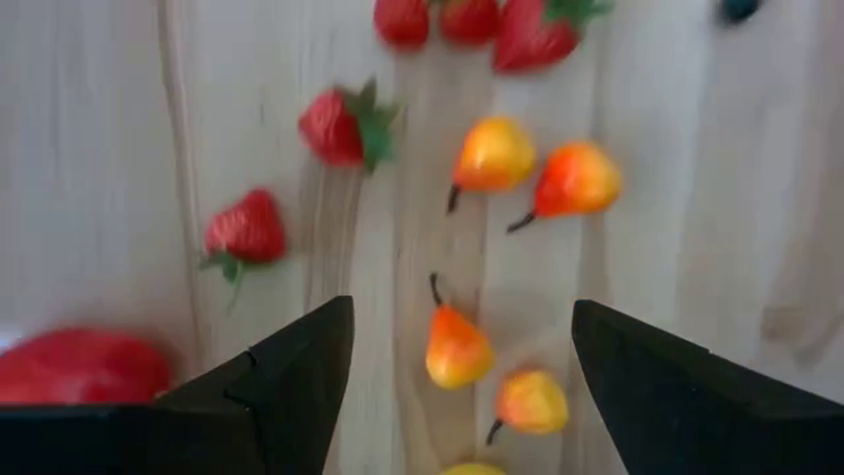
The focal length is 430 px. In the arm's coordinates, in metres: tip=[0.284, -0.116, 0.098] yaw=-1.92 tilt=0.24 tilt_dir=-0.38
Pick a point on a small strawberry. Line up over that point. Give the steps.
Small strawberry: at (344, 123)
Going straight down, the gripper lands at: (446, 262)
Gap right in the image ≈ -0.041 m
Gap up in the image ≈ 0.059 m
Image right, in the arm's axes = (cos(yaw), sin(yaw)) = (cos(-1.92), sin(-1.92)) = (-0.342, -0.940)
Image up, in the arm's axes = (-sin(yaw), cos(yaw)) = (0.940, -0.342)
Move = gap right × image right + gap up × image up = -0.041 × (-0.342, -0.940) + 0.059 × (0.940, -0.342) = (0.069, 0.018) m
New position = tip + move = (0.284, -0.116) + (0.069, 0.018) = (0.353, -0.098) m
Length of the move = √(0.069² + 0.018²) = 0.071 m
Already lined up (within 0.02 m)? 0.071 ≥ 0.02, so no
